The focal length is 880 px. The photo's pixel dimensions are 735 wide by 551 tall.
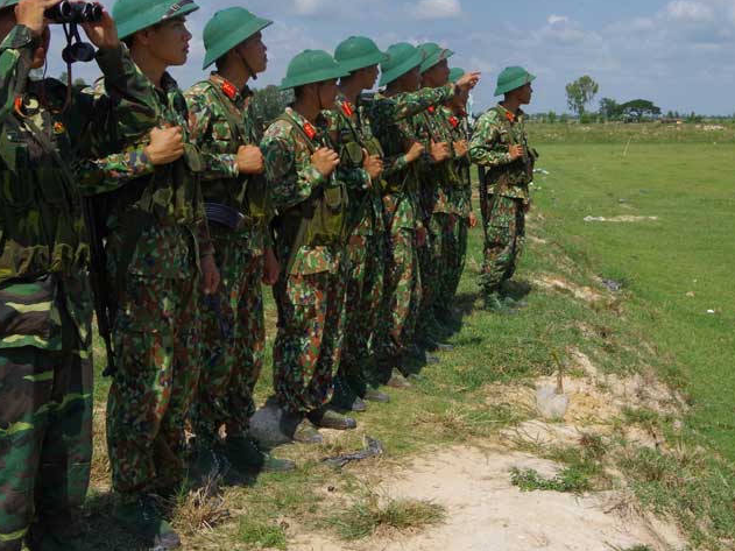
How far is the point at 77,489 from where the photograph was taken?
3221 mm

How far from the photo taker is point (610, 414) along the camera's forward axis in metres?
6.40

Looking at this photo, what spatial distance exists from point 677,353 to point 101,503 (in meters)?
6.52

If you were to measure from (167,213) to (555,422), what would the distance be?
3414mm

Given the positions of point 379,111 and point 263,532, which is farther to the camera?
point 379,111

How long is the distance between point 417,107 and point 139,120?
284cm

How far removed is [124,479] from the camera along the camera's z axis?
146 inches

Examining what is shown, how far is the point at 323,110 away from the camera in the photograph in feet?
16.7

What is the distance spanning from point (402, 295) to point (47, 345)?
3352 millimetres

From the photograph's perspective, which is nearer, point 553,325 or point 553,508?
point 553,508

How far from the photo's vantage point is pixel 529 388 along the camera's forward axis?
256 inches

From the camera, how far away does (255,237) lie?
4339 millimetres

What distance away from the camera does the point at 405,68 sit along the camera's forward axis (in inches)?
254

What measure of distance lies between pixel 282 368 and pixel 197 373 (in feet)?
3.79

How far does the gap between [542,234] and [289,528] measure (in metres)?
11.4

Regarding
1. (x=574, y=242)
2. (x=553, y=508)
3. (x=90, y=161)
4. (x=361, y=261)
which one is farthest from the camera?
(x=574, y=242)

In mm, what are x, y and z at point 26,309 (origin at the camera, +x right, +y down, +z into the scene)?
(-1092, 106, 2929)

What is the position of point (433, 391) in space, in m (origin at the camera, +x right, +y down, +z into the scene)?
(0.48, 0.83, 6.30)

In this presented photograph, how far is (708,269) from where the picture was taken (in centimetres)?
1343

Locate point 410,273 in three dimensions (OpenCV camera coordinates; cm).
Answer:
(30, -2, 610)

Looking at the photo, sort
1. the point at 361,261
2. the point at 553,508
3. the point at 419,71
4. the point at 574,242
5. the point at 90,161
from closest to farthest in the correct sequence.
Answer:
the point at 90,161, the point at 553,508, the point at 361,261, the point at 419,71, the point at 574,242

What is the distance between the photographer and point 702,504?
4935mm

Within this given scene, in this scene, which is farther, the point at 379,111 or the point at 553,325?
the point at 553,325
